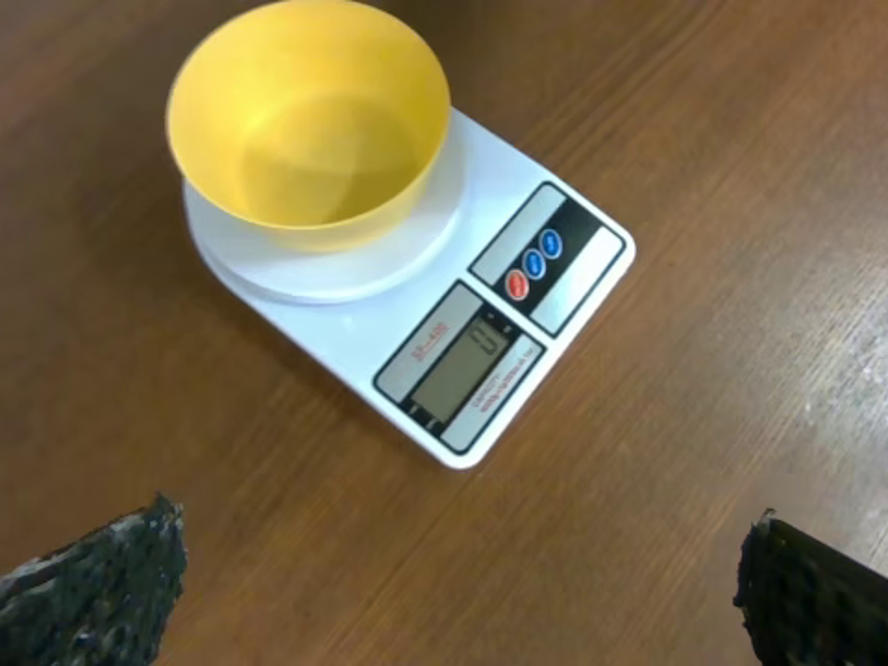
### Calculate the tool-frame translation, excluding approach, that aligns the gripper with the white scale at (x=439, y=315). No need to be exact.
0.01 metres to the left; 0.05 metres down

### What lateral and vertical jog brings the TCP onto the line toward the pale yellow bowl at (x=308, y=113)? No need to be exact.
0.08 metres to the left; 0.04 metres up

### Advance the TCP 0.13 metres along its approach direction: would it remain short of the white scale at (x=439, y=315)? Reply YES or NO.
YES

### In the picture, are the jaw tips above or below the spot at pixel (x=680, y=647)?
above

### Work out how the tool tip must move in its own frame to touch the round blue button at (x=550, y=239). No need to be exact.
0.04 metres to the right; 0.02 metres down; 0.23 metres forward

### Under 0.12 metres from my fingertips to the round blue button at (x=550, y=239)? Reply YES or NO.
NO

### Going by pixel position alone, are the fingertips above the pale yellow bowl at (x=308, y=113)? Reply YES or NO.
NO

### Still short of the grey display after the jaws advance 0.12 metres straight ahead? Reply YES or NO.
YES

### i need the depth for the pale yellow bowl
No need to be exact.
about 0.31 metres

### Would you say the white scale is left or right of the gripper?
left

